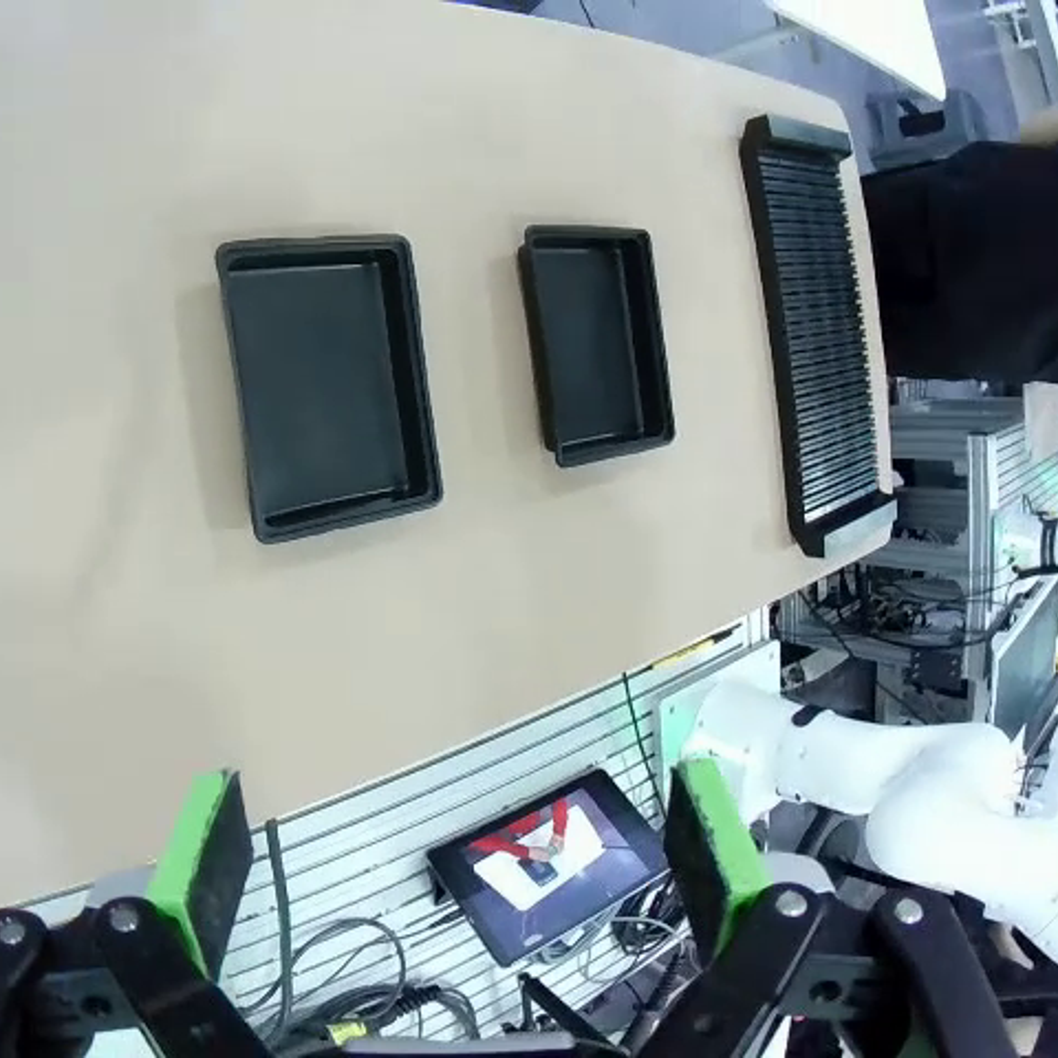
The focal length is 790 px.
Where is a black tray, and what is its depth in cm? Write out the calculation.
Location: (320, 309)
Edge pixels: (311, 241), (350, 522)
Apparent span = √((350 − 311)² + (522 − 241)²) = 284 px
Physical span ≈ 18.9 cm
Distance from the camera = focal length × physical span / apparent span = 790 × 18.9 / 284 = 52.6 cm
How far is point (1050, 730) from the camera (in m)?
1.977
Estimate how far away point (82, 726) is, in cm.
46.4
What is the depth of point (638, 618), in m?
0.718
